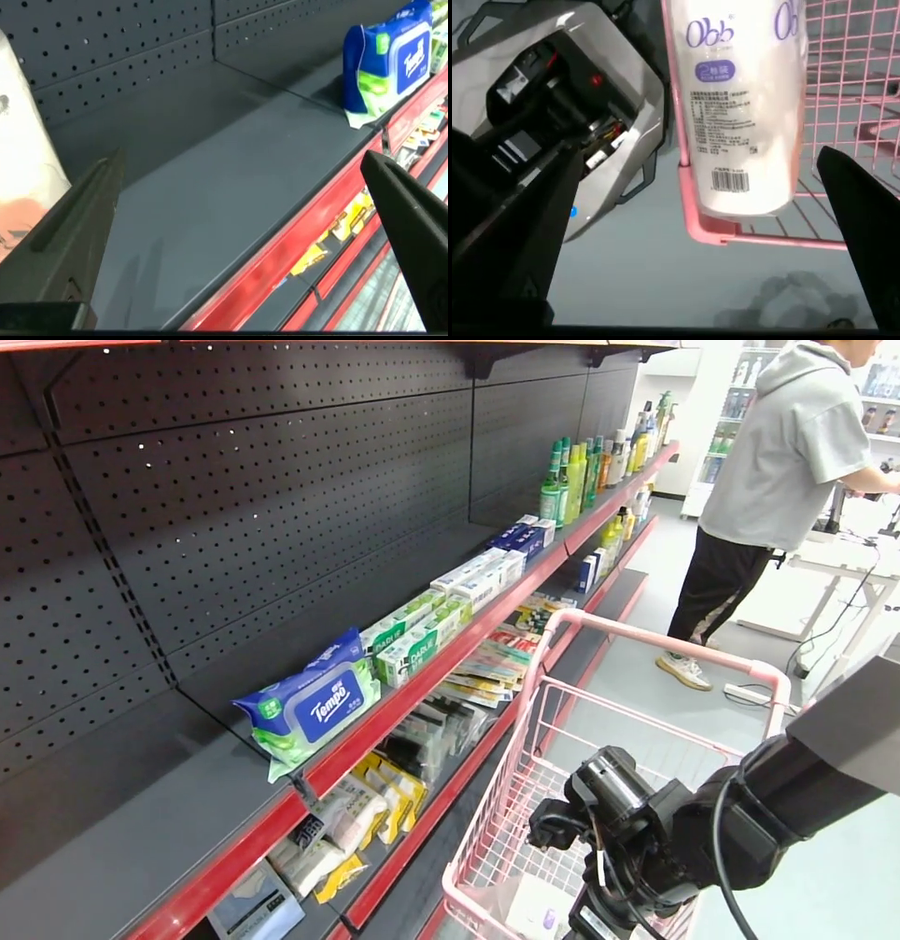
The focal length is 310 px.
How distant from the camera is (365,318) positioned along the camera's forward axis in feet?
3.484

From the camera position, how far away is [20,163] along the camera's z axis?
224 mm

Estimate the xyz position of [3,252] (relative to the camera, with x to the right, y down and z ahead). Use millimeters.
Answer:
(-186, 71, 248)

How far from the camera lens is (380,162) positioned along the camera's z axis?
0.376 feet

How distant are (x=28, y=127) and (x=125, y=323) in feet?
0.549

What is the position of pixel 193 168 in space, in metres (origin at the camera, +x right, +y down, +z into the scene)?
(-0.035, 0.000, 0.348)

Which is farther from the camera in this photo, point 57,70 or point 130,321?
point 57,70

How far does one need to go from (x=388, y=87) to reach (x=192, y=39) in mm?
306

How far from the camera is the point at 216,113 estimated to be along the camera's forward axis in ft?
1.392

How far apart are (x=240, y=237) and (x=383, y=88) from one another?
0.833 ft

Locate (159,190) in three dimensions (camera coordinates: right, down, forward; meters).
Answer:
(-0.070, 0.025, 0.326)

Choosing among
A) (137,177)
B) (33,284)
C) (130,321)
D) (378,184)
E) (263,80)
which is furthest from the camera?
(263,80)

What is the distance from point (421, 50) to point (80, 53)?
0.444m

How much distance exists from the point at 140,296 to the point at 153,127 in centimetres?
22.4

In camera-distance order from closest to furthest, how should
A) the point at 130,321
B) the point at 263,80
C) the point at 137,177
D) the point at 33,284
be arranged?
the point at 33,284 → the point at 130,321 → the point at 137,177 → the point at 263,80

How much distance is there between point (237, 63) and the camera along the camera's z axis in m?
0.530

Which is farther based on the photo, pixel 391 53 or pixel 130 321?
pixel 391 53

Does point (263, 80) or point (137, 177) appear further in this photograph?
point (263, 80)

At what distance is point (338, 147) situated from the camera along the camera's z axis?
14.43 inches

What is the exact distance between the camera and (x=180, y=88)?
472mm

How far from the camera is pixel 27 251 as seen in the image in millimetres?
75

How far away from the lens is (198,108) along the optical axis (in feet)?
1.427

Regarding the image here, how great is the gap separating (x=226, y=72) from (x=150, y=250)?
1.094 ft
